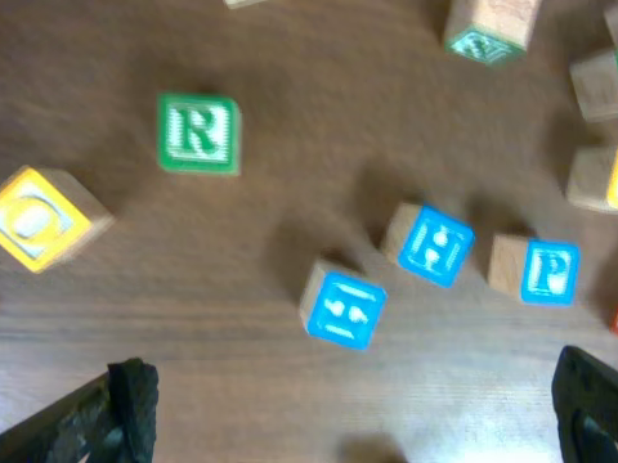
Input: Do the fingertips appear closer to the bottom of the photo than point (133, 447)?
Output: no
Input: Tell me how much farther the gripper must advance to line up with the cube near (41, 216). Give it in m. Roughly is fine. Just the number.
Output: 0.08
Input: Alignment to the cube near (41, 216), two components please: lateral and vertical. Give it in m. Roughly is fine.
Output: left: 0.12; up: 0.01
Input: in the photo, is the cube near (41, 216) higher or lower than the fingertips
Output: higher
